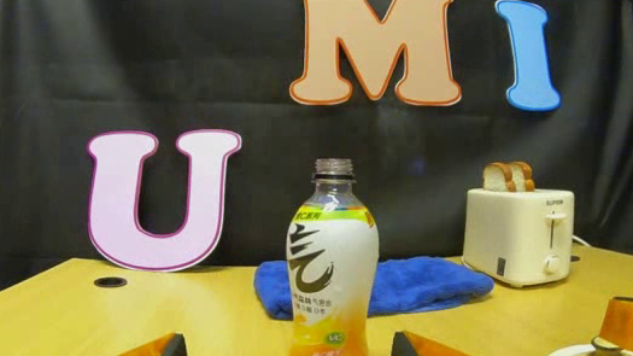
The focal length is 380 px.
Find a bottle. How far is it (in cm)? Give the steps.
Location: (330, 239)
Endpoints: (291, 281), (373, 281)
Size in the image = 373 - 291 = 82 px
Physical size ≈ 5.4 cm
Depth = focal length × physical size / size in the image = 380 × 5.4 / 82 = 25.0 cm
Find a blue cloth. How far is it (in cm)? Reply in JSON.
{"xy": [421, 284], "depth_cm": 47.1}
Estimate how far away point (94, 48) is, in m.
0.65
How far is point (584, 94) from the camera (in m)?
0.68
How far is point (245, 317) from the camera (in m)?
0.44
